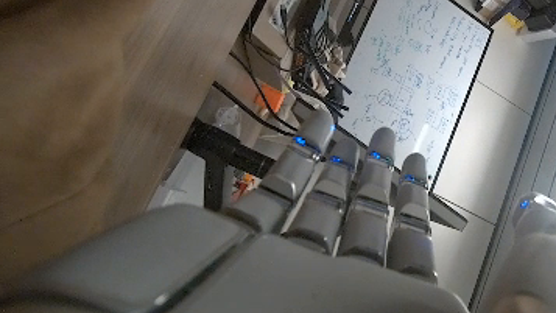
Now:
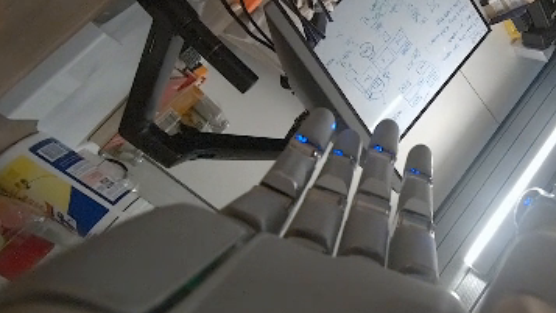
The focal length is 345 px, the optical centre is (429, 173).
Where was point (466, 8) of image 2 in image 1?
[463, 21]
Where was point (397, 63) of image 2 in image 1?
[416, 97]
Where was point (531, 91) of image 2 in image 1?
[552, 70]
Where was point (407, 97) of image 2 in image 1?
[434, 125]
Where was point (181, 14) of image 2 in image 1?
[226, 147]
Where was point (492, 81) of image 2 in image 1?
[511, 77]
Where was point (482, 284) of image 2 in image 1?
out of view
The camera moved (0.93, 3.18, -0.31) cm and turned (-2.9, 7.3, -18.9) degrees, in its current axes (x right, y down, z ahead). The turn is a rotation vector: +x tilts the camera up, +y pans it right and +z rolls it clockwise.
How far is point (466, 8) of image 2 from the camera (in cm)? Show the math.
Match in image 1: (463, 21)
Lens distortion: small, but non-square pixels can throw off triangulation
Depth ≈ 225.3 cm
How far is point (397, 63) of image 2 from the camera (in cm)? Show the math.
Match in image 1: (416, 97)
Lens distortion: small, but non-square pixels can throw off triangulation
Depth ≈ 207.0 cm
